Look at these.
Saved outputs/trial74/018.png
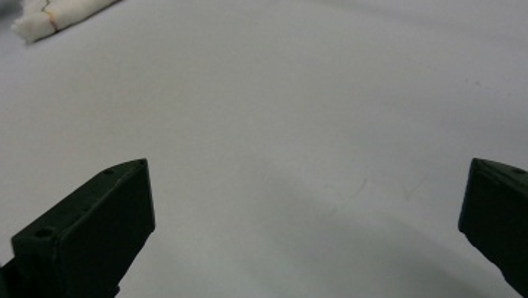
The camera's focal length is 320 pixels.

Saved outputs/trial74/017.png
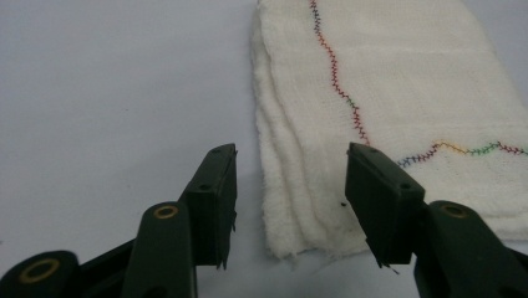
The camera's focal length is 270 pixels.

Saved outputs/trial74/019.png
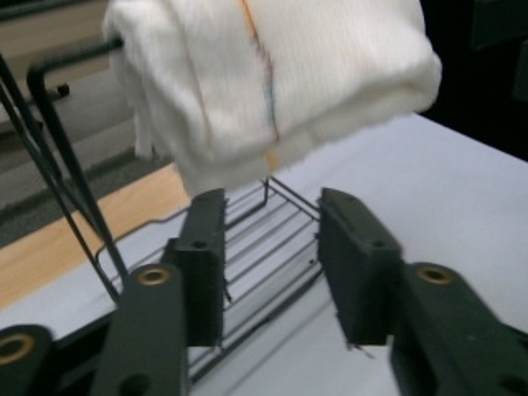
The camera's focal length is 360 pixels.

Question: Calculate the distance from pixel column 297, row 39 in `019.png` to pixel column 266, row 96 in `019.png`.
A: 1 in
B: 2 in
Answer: A

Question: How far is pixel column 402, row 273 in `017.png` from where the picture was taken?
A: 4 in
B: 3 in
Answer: A

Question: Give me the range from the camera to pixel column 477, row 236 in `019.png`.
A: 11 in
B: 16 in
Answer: B

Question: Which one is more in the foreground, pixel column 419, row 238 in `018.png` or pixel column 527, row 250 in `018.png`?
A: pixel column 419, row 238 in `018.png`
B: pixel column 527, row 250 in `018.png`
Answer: B

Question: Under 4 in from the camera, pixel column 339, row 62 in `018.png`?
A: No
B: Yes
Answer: A

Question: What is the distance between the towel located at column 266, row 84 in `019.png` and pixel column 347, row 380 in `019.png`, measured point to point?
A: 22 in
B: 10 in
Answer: B

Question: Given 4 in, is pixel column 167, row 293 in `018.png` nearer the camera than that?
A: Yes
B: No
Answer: B

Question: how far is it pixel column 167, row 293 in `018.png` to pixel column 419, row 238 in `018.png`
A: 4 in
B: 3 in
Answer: A

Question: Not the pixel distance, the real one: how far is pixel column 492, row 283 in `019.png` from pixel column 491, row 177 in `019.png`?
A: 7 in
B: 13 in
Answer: A

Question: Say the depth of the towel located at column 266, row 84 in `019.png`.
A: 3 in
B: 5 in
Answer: B

